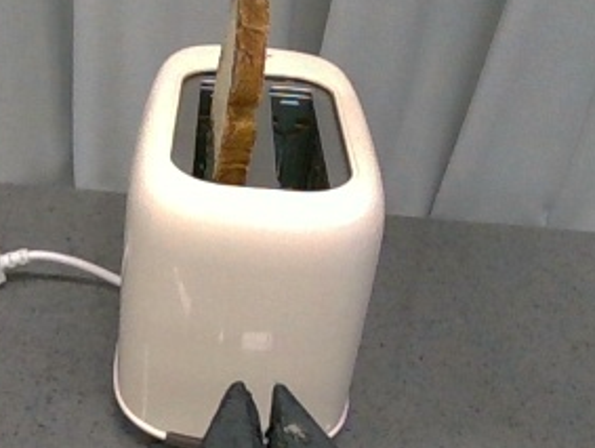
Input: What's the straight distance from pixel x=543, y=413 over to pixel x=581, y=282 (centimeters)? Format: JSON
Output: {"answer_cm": 17.4}
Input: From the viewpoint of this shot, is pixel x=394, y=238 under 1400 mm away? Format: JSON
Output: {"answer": true}
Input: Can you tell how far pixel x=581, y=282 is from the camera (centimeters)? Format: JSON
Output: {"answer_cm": 68.9}
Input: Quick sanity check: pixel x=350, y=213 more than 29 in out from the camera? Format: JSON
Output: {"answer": false}
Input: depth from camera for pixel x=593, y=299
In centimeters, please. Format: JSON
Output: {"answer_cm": 67.0}
